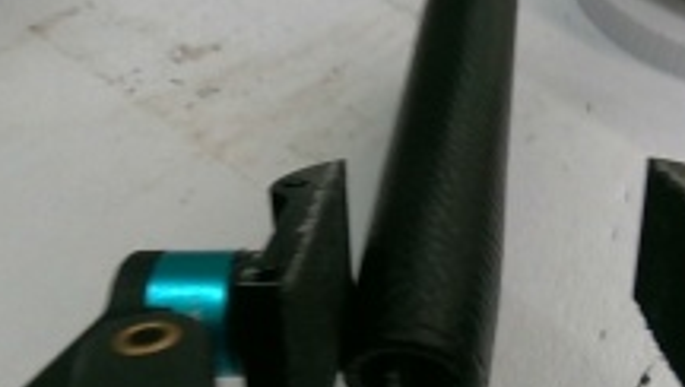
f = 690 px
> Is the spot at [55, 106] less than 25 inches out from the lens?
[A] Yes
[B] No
[A]
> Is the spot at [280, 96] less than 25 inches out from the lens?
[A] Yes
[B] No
[A]
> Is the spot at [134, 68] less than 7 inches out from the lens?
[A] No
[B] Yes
[A]
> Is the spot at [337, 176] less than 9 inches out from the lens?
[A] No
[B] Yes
[B]
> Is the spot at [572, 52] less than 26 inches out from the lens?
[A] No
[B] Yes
[B]
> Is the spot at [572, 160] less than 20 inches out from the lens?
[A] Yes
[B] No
[A]
